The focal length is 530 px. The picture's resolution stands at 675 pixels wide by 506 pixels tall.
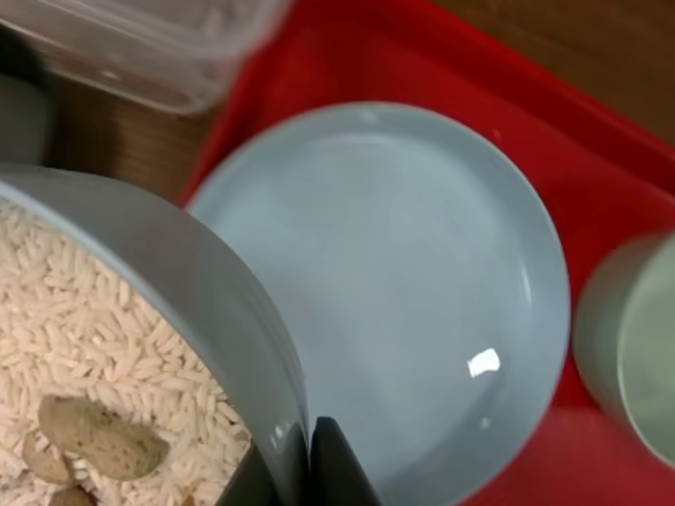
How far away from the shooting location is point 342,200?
0.781 ft

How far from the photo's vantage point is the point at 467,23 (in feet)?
0.78

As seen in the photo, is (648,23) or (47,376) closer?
(47,376)

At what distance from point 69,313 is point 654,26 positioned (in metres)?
0.30

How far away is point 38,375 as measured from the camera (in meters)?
0.12

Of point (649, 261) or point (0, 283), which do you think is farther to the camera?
point (649, 261)

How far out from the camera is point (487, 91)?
0.26 m

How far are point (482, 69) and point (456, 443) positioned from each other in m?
0.18

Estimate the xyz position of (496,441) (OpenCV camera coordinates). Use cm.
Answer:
(7.4, 8.9, 25.1)

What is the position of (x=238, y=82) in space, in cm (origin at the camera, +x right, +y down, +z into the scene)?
(-4.2, -7.1, 21.7)

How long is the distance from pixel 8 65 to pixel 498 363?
0.25 m

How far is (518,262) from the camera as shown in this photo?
0.855 feet

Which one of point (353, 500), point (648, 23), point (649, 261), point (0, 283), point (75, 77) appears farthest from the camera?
point (648, 23)

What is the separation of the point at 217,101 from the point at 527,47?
0.496 feet

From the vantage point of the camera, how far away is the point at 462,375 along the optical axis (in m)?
0.26

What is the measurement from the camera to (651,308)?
0.29 metres

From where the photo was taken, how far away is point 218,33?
214 mm
